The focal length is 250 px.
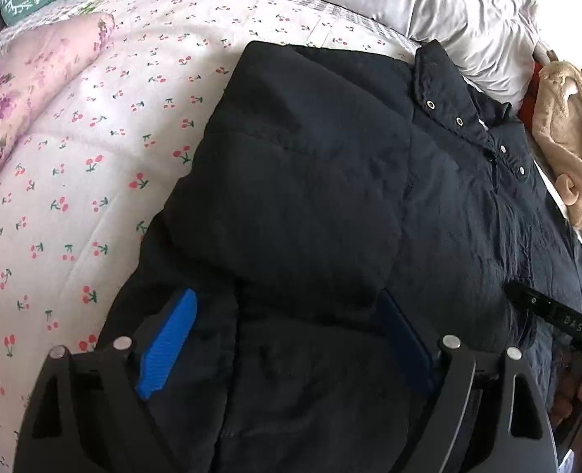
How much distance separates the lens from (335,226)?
13.6 cm

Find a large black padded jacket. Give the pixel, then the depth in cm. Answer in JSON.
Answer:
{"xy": [337, 195], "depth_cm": 14.1}

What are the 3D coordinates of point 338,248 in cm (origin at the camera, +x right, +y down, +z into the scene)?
(2.5, 0.6, 13.4)

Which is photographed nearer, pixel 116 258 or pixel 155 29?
pixel 116 258

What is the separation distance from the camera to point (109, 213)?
13.2cm

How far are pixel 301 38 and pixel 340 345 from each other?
12.18 inches

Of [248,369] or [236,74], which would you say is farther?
[236,74]

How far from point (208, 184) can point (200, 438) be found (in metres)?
0.128

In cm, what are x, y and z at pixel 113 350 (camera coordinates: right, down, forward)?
(-5.8, 3.9, 6.3)

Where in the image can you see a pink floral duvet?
(15, 120)

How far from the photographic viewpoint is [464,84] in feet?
0.822

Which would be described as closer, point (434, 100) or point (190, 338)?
point (190, 338)

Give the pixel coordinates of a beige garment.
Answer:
[576,136]

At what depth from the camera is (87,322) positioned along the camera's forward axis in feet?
0.337

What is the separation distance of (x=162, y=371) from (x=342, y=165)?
0.142 metres

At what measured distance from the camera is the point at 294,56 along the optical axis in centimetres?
18.7

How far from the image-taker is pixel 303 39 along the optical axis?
0.234m

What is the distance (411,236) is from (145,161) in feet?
0.605

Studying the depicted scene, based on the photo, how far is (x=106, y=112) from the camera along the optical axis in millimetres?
155

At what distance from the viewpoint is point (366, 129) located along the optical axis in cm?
17.0

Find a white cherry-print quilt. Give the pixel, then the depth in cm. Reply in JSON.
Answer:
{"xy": [89, 161], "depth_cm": 13.8}
